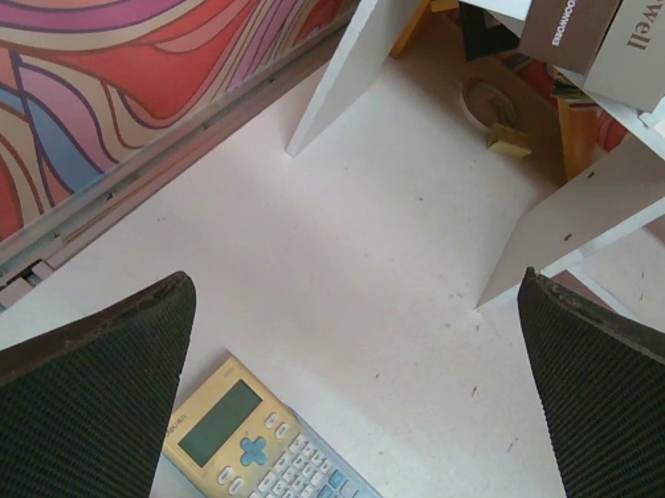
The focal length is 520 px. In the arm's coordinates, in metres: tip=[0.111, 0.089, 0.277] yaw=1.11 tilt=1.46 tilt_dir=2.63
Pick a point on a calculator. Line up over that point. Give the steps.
Calculator: at (272, 476)
Where the gripper would land: (199, 436)
Gap right in the image: about 0.051 m
Gap up in the image: about -0.023 m
Image right, in the arm's axes = (cos(yaw), sin(yaw)) = (cos(1.11), sin(1.11)) = (0.445, 0.896)
Image up, in the arm's axes = (-sin(yaw), cos(yaw)) = (-0.896, 0.445)
Move = gap right * image right + gap up * image up = 0.051 * (0.445, 0.896) + (-0.023) * (-0.896, 0.445) = (0.043, 0.035) m
Target = tip + move = (0.111, 0.089) + (0.043, 0.035) = (0.154, 0.124) m
Distance to move = sqrt(0.043^2 + 0.035^2) = 0.055 m
Already lined up (within 0.02 m)? 0.055 >= 0.02, so no
